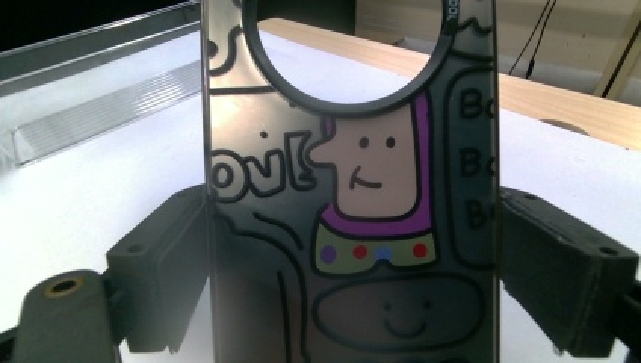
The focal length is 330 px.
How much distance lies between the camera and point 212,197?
76 millimetres

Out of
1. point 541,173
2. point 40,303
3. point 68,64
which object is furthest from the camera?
point 68,64

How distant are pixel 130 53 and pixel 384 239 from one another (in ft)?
1.119

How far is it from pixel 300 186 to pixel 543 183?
0.673 ft

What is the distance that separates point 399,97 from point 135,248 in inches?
2.49

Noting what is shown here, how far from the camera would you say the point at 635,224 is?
183 millimetres

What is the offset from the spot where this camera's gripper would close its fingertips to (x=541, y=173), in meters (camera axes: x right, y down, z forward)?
(0.141, -0.012, 0.108)

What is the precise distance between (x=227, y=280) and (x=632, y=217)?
0.229 m

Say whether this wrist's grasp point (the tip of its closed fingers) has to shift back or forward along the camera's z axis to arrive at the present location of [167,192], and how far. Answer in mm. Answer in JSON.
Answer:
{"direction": "forward", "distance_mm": 142}

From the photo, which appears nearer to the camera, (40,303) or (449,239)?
(40,303)

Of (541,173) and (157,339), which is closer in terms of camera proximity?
(157,339)

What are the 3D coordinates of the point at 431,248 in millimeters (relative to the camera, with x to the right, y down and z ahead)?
(25, 15, 75)

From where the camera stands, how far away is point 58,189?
27.4cm

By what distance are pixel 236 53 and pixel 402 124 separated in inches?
1.60

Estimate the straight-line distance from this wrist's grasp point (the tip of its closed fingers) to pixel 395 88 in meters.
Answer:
0.248

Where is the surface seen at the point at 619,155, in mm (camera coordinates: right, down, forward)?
(207, -18, 226)

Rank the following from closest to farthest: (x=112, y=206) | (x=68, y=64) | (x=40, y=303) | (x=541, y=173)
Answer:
(x=40, y=303), (x=541, y=173), (x=112, y=206), (x=68, y=64)

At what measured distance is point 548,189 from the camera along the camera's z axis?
21.0 cm

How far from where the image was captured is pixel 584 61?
1.143 metres

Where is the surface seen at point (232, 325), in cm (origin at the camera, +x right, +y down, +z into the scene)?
(-2.1, 3.4, 7.7)

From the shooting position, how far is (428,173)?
74 millimetres

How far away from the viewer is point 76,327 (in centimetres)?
4.9

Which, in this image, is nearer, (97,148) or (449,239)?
(449,239)

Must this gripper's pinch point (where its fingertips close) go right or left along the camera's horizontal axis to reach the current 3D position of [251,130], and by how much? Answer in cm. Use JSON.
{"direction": "left", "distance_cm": 2.4}

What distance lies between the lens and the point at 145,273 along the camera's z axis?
61 millimetres

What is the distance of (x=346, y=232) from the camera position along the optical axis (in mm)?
75

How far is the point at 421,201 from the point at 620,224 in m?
0.184
